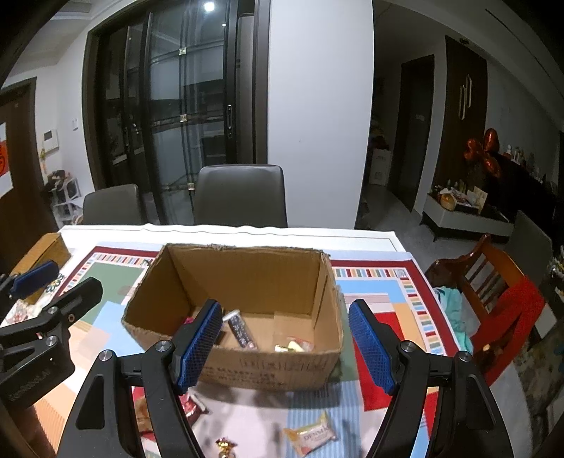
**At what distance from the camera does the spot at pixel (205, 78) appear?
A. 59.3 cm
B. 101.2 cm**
B

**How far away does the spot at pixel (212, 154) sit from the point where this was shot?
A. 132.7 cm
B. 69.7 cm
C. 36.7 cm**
A

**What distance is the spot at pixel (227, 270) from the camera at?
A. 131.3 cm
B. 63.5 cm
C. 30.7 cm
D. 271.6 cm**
C

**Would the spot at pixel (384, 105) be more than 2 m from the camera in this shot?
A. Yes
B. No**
A

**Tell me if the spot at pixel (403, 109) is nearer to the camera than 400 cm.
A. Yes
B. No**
A

